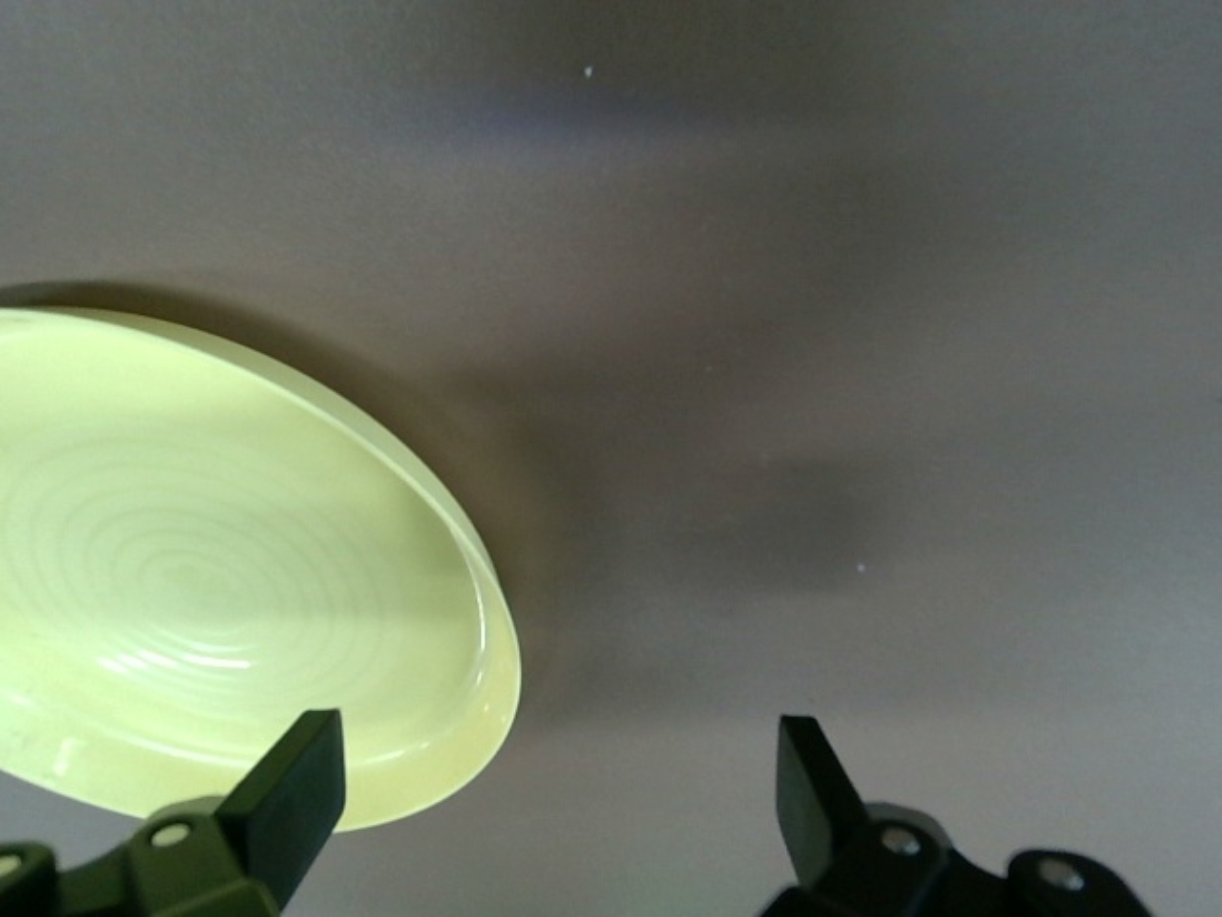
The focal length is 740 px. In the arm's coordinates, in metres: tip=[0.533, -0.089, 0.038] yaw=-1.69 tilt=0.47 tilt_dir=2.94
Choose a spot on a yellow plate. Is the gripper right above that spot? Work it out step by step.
Yellow plate: pixel (231, 558)
Where the gripper would land: (580, 591)
Gap right in the image: about -0.093 m
Gap up in the image: about 0.010 m
Image right, in the arm's axes = (cos(yaw), sin(yaw)) = (cos(-1.69), sin(-1.69)) = (-0.119, -0.993)
Image up, in the arm's axes = (-sin(yaw), cos(yaw)) = (0.993, -0.119)
Move = gap right * image right + gap up * image up = -0.093 * (-0.119, -0.993) + 0.010 * (0.993, -0.119) = (0.021, 0.091) m
Target = tip + move = (0.533, -0.089) + (0.021, 0.091) = (0.554, 0.002) m
Distance to move = sqrt(0.021^2 + 0.091^2) = 0.093 m
Lined up (within 0.02 m)? 0.093 >= 0.02, so no
